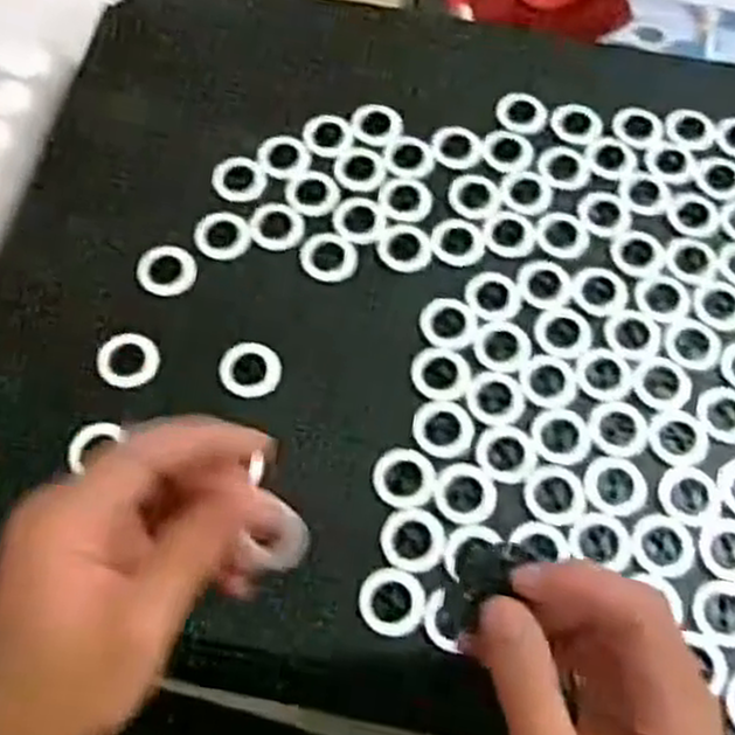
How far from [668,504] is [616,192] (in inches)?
7.04

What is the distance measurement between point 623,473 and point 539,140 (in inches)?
7.89

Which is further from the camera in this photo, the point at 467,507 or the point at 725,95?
the point at 725,95

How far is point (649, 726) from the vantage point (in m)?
0.315

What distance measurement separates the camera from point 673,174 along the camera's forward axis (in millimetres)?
518

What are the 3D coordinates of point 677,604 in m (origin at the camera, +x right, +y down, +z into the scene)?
(0.139, 0.106, 0.418)

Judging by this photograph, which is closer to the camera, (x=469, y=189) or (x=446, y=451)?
(x=446, y=451)

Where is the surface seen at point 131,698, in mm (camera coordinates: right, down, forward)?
(-84, 117, 329)

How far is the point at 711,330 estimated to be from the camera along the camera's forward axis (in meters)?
0.476

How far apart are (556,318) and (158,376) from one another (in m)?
0.205

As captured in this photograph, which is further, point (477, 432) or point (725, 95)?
point (725, 95)

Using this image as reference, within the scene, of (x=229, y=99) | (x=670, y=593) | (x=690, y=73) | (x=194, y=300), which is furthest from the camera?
(x=690, y=73)

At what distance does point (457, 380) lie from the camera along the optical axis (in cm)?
45.4

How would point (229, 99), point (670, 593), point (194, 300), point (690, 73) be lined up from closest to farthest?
point (670, 593) → point (194, 300) → point (229, 99) → point (690, 73)

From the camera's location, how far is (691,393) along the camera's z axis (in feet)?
1.506

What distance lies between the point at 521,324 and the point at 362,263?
3.51 inches

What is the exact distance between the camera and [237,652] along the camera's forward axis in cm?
45.5

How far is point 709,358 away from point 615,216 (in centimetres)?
9.3

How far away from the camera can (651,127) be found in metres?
0.529

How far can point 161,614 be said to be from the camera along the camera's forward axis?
32.5 cm

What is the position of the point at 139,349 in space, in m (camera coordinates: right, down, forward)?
(-0.113, -0.009, 0.448)

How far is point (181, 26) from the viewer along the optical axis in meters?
0.565
